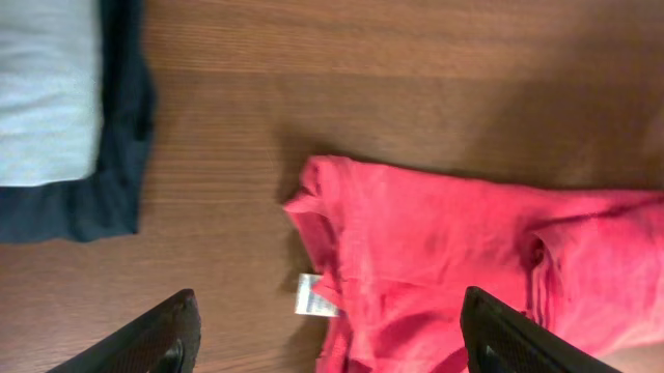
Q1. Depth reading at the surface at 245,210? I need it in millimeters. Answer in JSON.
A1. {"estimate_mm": 279}

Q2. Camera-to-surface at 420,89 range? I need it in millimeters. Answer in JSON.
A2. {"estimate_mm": 305}

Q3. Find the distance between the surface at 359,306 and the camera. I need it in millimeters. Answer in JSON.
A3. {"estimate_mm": 270}

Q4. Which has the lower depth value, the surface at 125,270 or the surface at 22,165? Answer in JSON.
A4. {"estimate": "surface at 22,165"}

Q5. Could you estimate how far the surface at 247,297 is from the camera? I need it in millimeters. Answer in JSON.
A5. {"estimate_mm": 288}

